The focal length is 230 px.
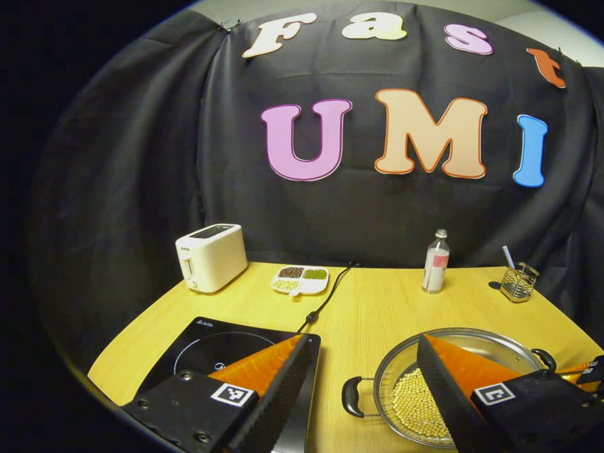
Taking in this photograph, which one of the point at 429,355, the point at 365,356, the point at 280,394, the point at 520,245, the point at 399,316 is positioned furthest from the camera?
the point at 520,245

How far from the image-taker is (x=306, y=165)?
0.70m

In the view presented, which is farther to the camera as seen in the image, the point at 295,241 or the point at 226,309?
the point at 295,241

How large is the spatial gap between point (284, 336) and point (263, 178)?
1.902 feet

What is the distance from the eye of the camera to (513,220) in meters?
0.51

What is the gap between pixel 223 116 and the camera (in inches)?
29.24

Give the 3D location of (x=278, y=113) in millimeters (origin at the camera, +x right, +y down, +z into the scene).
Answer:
(-104, -425, 680)

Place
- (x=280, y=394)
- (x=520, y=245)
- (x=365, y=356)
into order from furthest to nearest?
(x=520, y=245), (x=365, y=356), (x=280, y=394)

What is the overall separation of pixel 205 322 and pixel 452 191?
2.411 feet

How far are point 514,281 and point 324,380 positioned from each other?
1.760ft

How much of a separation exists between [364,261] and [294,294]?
11.65 inches

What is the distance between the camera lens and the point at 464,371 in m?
0.07

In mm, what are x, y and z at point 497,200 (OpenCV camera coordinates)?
(585, -107, 508)

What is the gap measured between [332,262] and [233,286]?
345 mm

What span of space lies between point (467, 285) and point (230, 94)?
111.0 cm

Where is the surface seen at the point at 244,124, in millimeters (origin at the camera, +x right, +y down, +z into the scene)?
(-231, -409, 735)

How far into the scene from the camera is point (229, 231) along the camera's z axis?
67.5 cm

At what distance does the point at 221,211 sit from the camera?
0.84 metres

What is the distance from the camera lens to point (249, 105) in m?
0.71

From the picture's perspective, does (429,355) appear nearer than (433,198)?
Yes

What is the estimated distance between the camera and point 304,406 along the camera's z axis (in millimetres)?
206

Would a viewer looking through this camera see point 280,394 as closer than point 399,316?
Yes

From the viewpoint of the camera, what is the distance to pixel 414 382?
0.23 m
